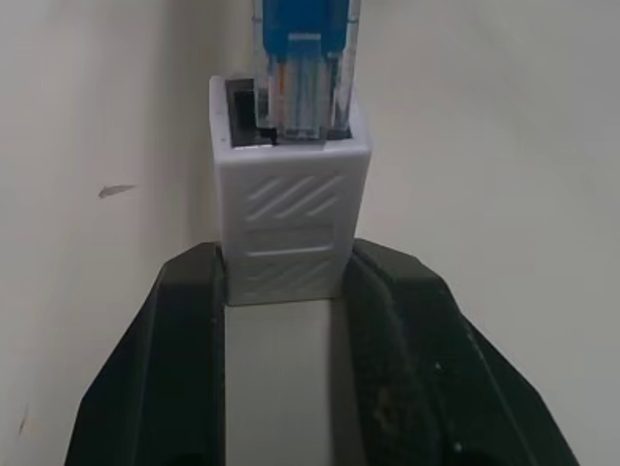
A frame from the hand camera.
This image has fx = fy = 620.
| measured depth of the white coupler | 0.084 m |
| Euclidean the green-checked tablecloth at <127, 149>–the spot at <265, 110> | not found |
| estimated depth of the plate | can't see any plate |
